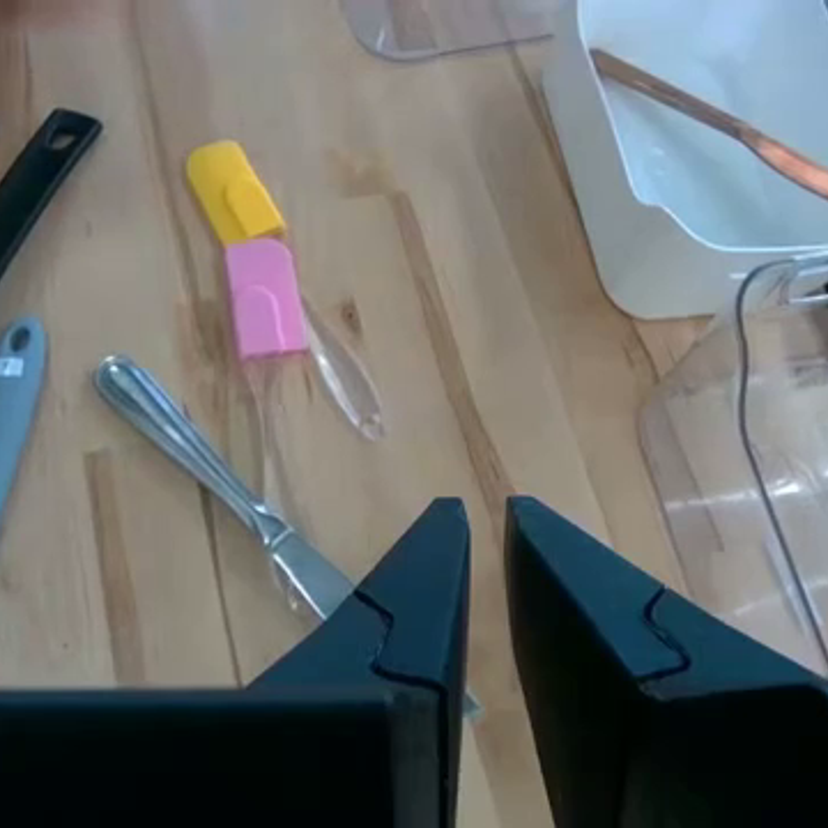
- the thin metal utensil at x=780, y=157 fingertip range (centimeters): 35
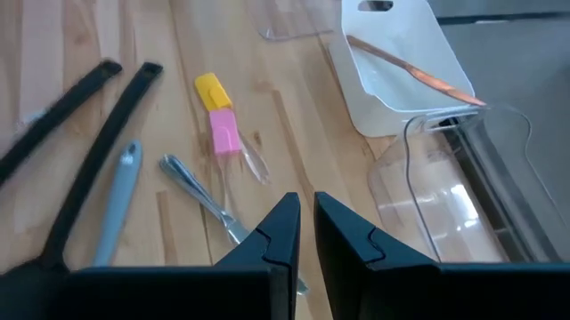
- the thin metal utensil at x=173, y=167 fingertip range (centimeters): 26
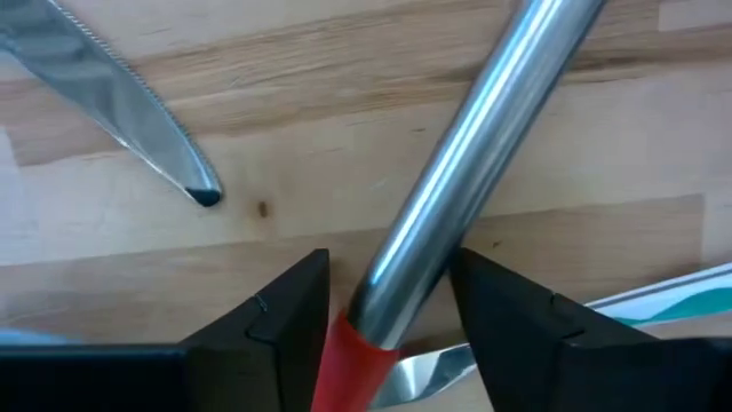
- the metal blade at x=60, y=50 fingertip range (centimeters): 11
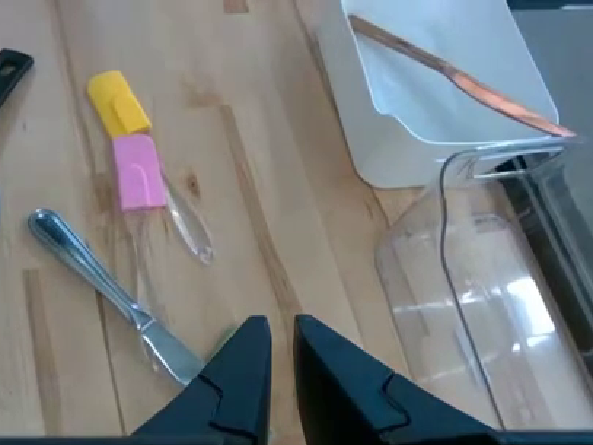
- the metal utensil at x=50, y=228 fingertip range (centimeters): 25
